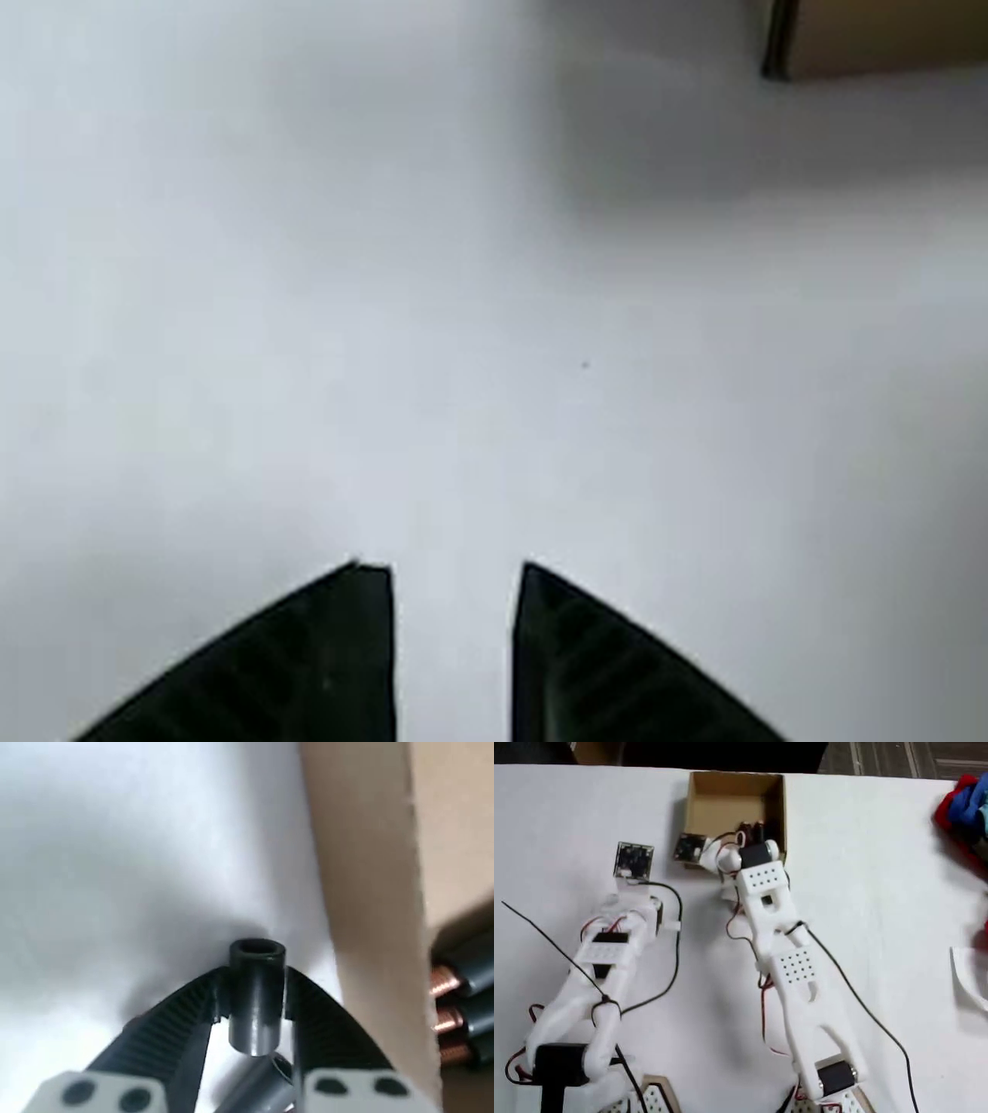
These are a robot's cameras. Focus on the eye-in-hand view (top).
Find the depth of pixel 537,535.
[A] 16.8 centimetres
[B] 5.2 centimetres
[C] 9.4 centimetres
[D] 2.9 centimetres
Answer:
[A]
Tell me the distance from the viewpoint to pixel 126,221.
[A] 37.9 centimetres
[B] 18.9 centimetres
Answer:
[B]
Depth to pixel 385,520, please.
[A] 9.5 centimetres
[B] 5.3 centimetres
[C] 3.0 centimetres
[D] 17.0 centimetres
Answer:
[D]
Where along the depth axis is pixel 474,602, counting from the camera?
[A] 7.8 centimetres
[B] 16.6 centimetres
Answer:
[B]
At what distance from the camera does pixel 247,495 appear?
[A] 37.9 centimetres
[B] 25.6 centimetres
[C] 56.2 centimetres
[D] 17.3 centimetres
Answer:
[D]
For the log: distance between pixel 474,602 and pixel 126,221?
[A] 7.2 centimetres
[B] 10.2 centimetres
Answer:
[A]
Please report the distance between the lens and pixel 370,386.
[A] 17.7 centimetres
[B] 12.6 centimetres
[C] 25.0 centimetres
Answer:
[A]
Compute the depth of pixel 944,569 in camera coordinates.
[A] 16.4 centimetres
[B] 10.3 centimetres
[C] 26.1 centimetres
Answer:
[A]
